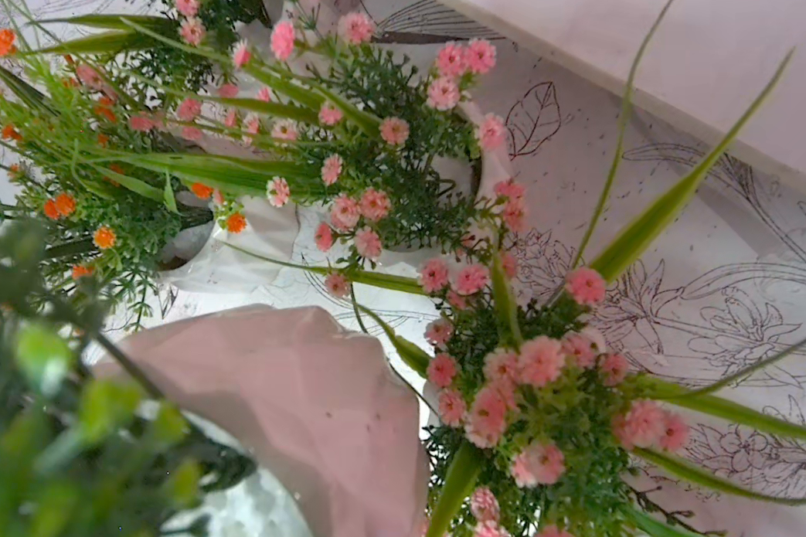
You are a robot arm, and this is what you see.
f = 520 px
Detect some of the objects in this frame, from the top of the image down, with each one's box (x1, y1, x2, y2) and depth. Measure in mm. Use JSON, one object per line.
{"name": "pink flower plant", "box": [337, 12, 375, 46], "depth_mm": 170}
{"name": "pink flower plant", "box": [380, 117, 410, 146], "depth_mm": 189}
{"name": "pink flower plant", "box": [329, 195, 361, 231], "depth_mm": 178}
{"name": "pink flower plant", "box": [451, 263, 490, 297], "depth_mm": 157}
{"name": "pink flower plant", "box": [566, 267, 607, 307], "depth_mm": 138}
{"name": "pink flower plant", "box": [518, 336, 565, 388], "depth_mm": 110}
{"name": "pink flower plant", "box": [427, 353, 458, 389], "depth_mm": 157}
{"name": "pink flower plant", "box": [437, 389, 467, 427], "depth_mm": 158}

